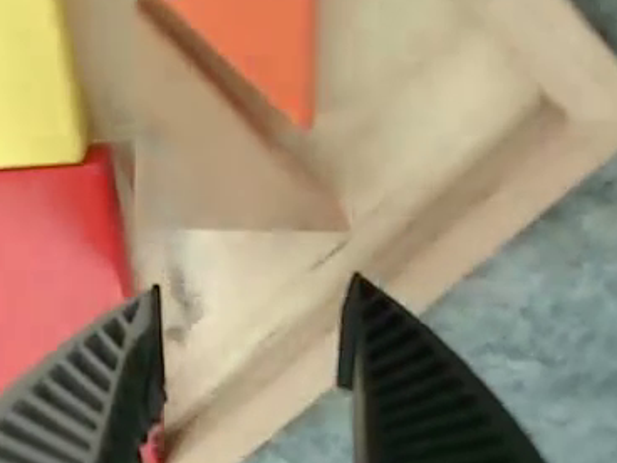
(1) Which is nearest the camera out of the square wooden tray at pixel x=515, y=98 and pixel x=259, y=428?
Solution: Looking at the square wooden tray at pixel x=515, y=98 and pixel x=259, y=428, the camera sits closer to the square wooden tray at pixel x=515, y=98.
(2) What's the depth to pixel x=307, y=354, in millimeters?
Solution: Pixel x=307, y=354 appears at a camera distance of 132 mm.
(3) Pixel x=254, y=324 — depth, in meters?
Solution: In this image, the depth of pixel x=254, y=324 is roughly 0.135 m.
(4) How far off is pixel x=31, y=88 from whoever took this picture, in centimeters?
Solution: Pixel x=31, y=88 sits 10.0 cm from the camera.
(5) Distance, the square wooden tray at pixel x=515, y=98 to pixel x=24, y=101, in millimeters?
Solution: The straight-line distance between the square wooden tray at pixel x=515, y=98 and pixel x=24, y=101 is 70 mm.
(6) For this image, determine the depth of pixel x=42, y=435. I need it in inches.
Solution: Along the camera's viewing axis, pixel x=42, y=435 is 3.5 in out.
